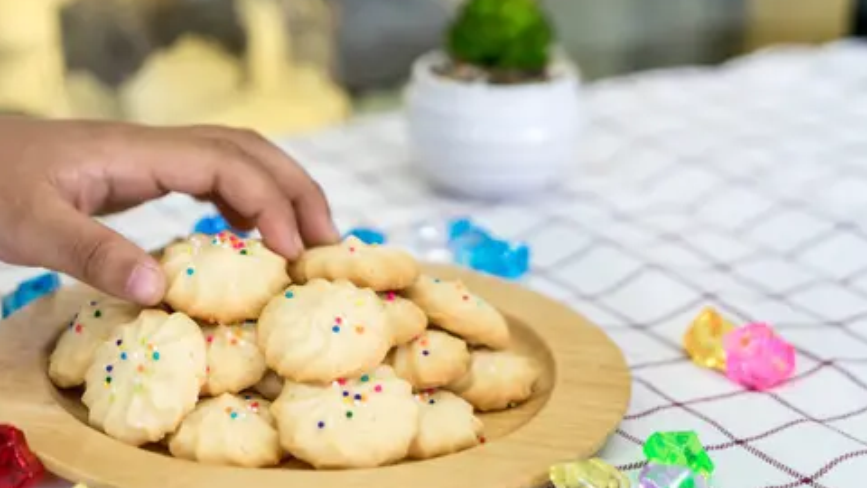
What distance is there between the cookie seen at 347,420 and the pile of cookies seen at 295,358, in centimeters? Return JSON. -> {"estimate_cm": 2.8}
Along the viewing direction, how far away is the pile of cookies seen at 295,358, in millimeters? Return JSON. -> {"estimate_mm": 659}
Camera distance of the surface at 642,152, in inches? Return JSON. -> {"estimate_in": 40.5}
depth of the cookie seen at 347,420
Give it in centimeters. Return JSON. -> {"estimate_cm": 64.5}
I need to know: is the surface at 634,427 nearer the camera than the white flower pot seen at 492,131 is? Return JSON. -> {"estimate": true}
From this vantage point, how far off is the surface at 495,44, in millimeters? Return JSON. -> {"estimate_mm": 947}
